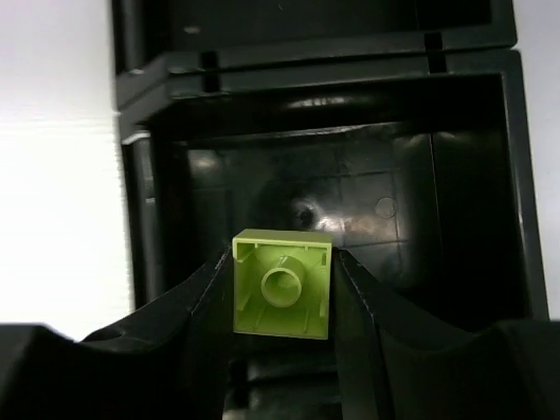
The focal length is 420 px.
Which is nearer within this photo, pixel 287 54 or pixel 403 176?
pixel 287 54

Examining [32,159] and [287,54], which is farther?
[32,159]

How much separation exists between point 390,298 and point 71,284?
0.659ft

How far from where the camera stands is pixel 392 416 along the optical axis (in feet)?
0.204

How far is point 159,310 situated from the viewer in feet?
0.294

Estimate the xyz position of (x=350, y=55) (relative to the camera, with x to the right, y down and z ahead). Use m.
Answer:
(0.028, -0.060, 0.161)

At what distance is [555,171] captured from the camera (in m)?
0.242

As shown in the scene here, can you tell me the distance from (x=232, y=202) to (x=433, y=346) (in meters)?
0.178

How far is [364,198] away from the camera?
235 mm

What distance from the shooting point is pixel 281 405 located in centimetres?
15.8

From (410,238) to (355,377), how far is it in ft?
0.517

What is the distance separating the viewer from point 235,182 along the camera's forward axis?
0.769ft

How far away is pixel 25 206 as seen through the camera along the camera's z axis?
0.235 m

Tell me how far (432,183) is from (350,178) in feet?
0.152

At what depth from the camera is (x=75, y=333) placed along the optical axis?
235mm

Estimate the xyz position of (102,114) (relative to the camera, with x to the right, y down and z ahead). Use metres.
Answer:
(-0.102, -0.055, 0.237)

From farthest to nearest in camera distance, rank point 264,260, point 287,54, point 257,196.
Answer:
point 257,196, point 287,54, point 264,260

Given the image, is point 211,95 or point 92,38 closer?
point 211,95

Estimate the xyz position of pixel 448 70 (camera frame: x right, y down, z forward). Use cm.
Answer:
(6.6, -5.5, 16.1)

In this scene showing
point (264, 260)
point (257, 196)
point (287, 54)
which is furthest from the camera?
point (257, 196)

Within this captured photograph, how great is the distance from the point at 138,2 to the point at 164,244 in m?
0.116

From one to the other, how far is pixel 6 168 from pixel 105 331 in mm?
205

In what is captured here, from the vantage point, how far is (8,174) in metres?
0.235
